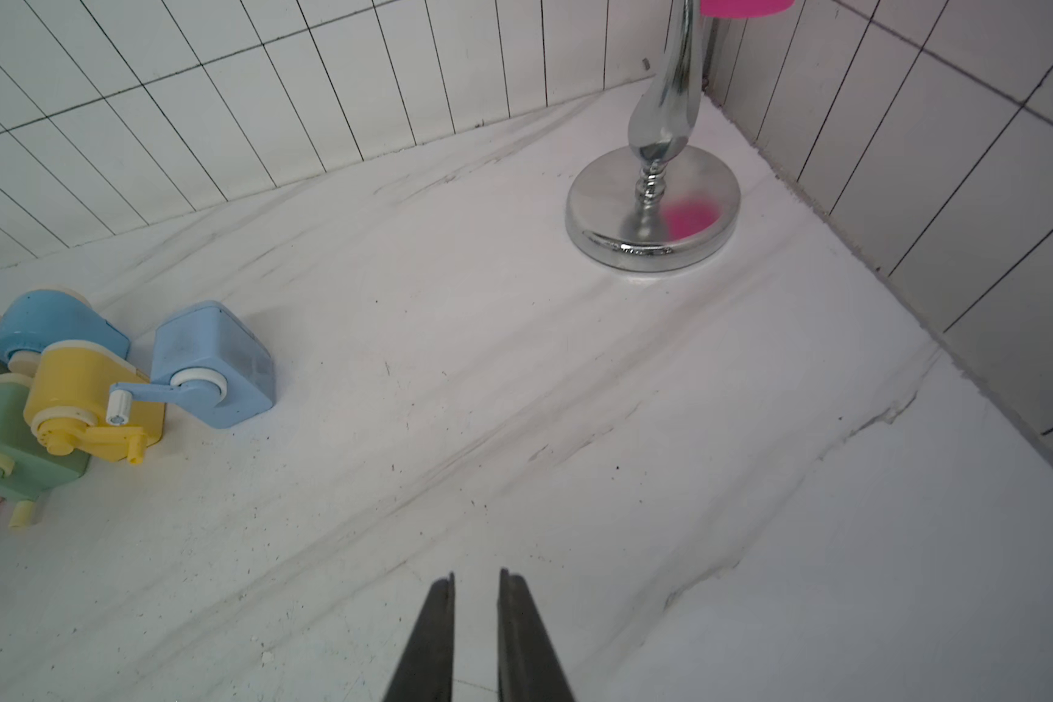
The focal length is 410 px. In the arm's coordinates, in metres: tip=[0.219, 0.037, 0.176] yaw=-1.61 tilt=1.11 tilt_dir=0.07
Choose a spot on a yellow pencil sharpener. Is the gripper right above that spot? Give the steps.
Yellow pencil sharpener: pixel (77, 372)
Spot straight below the gripper: (539, 653)
Error right in the picture ≈ -0.330 m
Error up in the picture ≈ 0.162 m
Picture right, in the arm's axes = (cos(yaw), sin(yaw)) = (cos(-1.61), sin(-1.61)) = (-0.039, -0.999)
Picture up, in the arm's axes = (-sin(yaw), cos(yaw)) = (0.999, -0.039)
Move = error right * picture right + error up * picture up = -0.330 * (-0.039, -0.999) + 0.162 * (0.999, -0.039) = (0.175, 0.323) m
New position = tip + move = (0.219, 0.037) + (0.175, 0.323) = (0.394, 0.360) m
Distance to move = sqrt(0.175^2 + 0.323^2) = 0.367 m
Lined up (within 0.02 m)? 0.367 >= 0.02, so no
